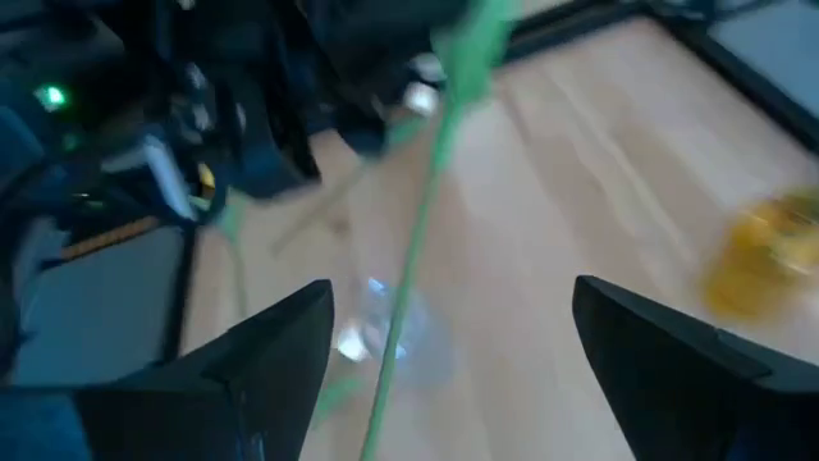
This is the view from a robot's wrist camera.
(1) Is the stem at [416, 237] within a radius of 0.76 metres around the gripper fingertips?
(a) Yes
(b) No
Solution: a
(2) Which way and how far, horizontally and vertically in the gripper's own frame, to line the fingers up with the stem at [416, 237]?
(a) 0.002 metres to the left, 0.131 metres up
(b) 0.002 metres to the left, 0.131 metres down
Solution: b
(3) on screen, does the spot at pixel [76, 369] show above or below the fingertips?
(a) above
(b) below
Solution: b
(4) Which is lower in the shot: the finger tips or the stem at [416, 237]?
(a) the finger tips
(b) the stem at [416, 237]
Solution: a
